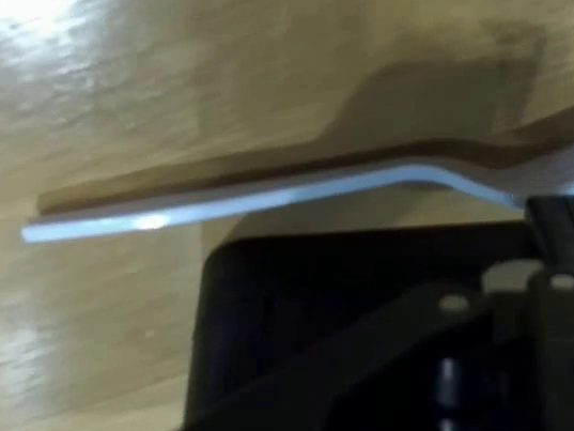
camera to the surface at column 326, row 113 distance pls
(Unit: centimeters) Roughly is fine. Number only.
18
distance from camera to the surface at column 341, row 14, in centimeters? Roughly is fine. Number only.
16
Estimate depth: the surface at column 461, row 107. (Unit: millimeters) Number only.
179
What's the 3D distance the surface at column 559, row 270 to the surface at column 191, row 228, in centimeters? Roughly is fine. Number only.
10
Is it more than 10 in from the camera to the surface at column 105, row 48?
no
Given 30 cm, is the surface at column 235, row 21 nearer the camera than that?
yes
